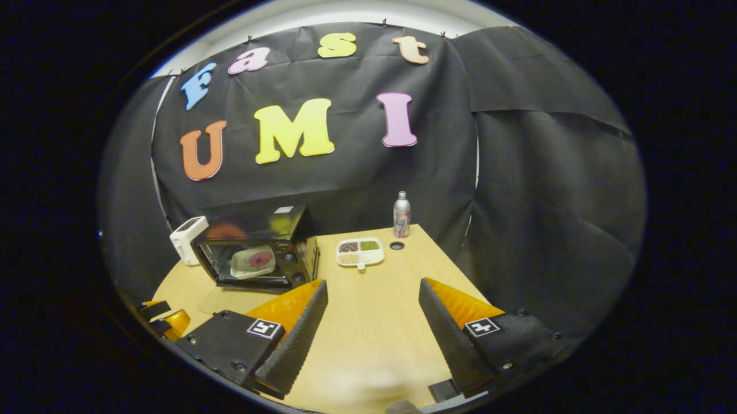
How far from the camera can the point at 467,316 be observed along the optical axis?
0.079 m

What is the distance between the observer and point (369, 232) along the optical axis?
2.495ft

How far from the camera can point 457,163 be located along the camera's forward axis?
2.517ft

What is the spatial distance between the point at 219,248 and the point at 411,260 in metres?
0.623

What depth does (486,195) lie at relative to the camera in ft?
2.463

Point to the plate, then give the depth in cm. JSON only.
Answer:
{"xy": [253, 261], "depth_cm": 44.0}

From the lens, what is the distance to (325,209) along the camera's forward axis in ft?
2.480

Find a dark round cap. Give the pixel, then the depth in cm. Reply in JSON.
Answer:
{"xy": [397, 245], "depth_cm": 64.1}

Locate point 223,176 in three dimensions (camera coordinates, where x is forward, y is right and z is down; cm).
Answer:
(59.6, -64.0, -16.9)

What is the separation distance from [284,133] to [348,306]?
740 millimetres

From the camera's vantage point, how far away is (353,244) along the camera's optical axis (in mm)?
657

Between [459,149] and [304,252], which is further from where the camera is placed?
[459,149]

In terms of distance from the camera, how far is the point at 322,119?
0.649m

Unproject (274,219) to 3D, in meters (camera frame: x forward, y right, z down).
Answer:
(0.469, -0.271, 0.027)

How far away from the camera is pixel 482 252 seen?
0.796 m

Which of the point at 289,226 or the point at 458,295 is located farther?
the point at 289,226

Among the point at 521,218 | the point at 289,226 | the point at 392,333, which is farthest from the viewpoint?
the point at 521,218

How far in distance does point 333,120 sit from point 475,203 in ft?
2.650

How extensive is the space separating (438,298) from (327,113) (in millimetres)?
783

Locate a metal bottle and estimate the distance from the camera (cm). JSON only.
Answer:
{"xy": [401, 214], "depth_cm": 64.4}
